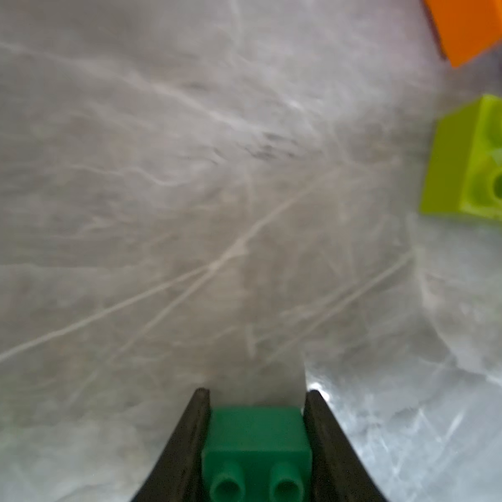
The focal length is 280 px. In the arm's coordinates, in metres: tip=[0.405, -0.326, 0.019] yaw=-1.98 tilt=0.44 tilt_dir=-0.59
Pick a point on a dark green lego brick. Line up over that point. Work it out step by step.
Dark green lego brick: at (255, 452)
Going straight down, the gripper lands at: (256, 407)
Error right in the picture ≈ -0.002 m
Error up in the picture ≈ 0.000 m
Picture right, in the arm's axes = (cos(yaw), sin(yaw)) = (cos(-1.98), sin(-1.98)) = (-0.398, -0.917)
Picture up, in the arm's axes = (-sin(yaw), cos(yaw)) = (0.917, -0.398)
Move = error right * picture right + error up * picture up = -0.002 * (-0.398, -0.917) + 0.000 * (0.917, -0.398) = (0.001, 0.002) m
Target = tip + move = (0.405, -0.326) + (0.001, 0.002) = (0.406, -0.324) m
Length of the move = sqrt(0.001^2 + 0.002^2) = 0.002 m
Lined up to begin with (within 0.02 m)? 0.002 < 0.02, so yes
